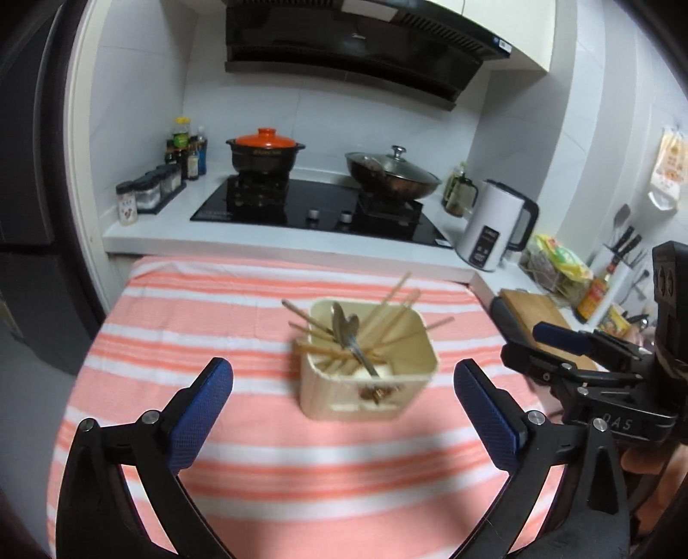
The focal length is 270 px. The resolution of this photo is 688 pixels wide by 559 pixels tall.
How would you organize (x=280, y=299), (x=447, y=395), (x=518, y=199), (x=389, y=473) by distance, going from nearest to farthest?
(x=389, y=473) < (x=447, y=395) < (x=280, y=299) < (x=518, y=199)

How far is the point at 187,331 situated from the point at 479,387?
457mm

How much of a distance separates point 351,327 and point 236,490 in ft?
0.881

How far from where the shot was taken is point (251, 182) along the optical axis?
743 millimetres

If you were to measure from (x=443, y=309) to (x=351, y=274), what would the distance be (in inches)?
9.29

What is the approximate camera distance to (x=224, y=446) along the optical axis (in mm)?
276

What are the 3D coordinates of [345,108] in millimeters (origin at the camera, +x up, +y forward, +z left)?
(695, 886, -16)

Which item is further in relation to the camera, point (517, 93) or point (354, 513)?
point (517, 93)

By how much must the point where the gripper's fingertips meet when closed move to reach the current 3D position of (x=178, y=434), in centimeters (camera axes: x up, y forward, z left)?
(-1.3, -6.8, 5.2)

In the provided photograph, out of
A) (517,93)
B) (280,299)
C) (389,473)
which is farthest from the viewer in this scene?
(517,93)

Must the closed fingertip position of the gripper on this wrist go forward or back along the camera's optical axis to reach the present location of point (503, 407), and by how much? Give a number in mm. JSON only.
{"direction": "back", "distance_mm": 61}

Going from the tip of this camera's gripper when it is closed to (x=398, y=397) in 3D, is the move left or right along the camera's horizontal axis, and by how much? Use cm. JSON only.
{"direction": "right", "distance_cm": 7.2}

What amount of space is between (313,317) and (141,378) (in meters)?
0.297

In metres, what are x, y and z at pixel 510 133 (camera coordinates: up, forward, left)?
(0.583, 0.750, -0.650)

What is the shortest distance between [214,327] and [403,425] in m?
0.354

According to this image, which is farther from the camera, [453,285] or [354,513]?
[453,285]

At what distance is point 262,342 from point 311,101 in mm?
916

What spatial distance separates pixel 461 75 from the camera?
2.192 feet

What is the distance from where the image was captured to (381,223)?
30.94 inches

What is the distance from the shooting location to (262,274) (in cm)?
55.1

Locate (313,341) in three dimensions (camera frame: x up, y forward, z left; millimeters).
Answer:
(-71, 327, 36)

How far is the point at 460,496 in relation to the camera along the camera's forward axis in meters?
0.261

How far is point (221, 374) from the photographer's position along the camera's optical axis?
100 mm

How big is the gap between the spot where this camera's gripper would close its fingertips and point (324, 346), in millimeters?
204

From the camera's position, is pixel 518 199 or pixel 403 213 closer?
pixel 518 199

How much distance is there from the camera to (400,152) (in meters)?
0.774

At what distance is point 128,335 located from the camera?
0.359 metres
